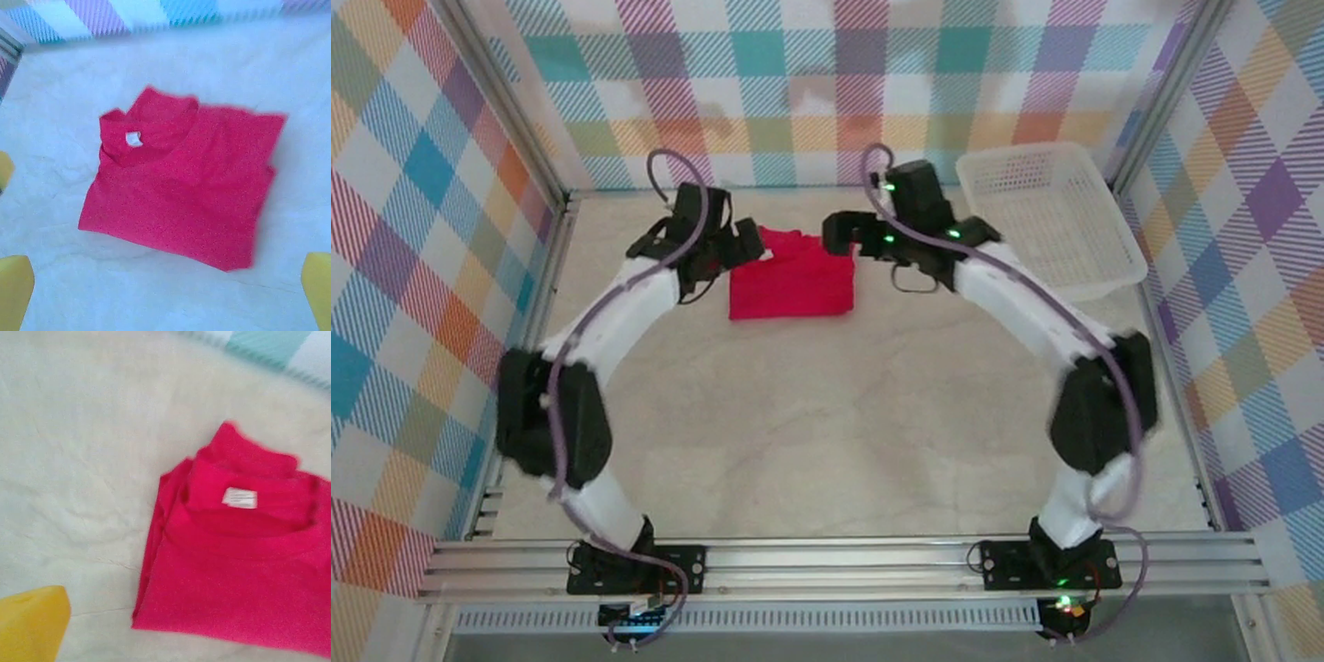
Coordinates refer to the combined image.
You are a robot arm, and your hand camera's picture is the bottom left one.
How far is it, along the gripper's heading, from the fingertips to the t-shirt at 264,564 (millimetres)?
117 mm
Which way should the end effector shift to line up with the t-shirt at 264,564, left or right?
Right
